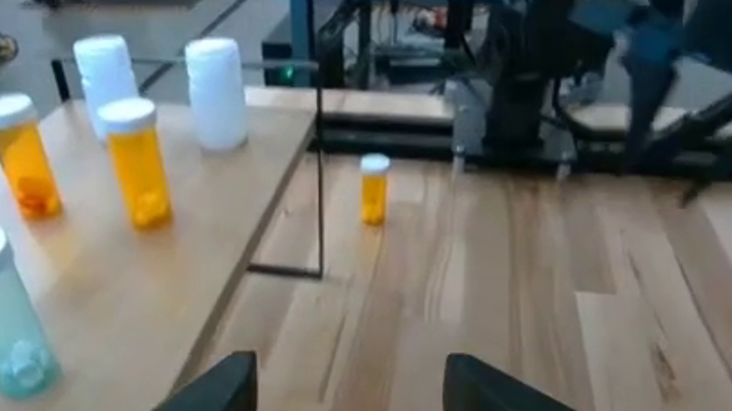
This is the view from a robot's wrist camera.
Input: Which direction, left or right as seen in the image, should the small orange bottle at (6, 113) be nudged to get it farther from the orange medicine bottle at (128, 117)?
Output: left
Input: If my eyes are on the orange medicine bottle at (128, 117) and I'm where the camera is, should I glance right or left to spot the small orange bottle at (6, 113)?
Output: left
